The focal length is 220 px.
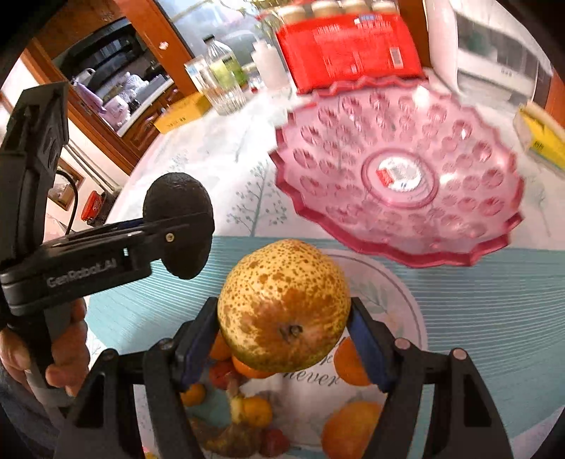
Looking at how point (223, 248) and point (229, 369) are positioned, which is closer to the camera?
point (229, 369)

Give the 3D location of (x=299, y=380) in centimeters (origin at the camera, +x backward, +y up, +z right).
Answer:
(-17.1, -12.7, 1.5)

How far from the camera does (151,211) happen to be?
0.136 metres

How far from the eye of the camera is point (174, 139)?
476 millimetres

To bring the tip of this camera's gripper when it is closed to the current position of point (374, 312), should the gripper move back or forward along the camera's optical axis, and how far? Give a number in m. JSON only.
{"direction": "forward", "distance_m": 0.048}

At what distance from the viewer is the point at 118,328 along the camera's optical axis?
0.886 feet

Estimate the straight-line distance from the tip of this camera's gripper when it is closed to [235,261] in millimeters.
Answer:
132

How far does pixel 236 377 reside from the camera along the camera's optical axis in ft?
0.560

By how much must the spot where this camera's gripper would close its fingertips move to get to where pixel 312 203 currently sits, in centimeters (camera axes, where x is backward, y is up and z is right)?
(-4.0, 6.8, 2.2)

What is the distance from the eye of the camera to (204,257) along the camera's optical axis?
14.9 centimetres

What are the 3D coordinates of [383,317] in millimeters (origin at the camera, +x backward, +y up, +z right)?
(-173, -67, 90)

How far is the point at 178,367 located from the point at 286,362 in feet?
0.153

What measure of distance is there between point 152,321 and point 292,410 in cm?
22.1

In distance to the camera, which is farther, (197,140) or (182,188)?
(197,140)

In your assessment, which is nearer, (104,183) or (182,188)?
(182,188)

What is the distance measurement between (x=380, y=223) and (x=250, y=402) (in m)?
0.197

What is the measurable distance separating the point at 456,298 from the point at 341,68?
41.5 cm

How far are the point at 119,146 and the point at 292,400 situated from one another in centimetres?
141.8

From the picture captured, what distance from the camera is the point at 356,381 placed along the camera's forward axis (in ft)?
0.440

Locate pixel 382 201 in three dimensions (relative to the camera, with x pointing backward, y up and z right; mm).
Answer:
(-218, 46, 110)

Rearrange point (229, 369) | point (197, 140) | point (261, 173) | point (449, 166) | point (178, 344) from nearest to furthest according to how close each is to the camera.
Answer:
point (178, 344), point (229, 369), point (449, 166), point (261, 173), point (197, 140)

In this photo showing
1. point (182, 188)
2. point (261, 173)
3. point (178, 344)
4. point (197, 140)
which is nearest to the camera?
point (178, 344)

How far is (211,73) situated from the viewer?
42.3cm

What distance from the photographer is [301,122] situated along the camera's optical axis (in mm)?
233

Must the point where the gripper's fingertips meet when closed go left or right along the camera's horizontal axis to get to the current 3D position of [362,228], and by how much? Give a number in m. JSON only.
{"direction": "right", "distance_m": 0.060}

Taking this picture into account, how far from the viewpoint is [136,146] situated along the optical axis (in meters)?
1.070

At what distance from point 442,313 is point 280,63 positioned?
56.4 centimetres
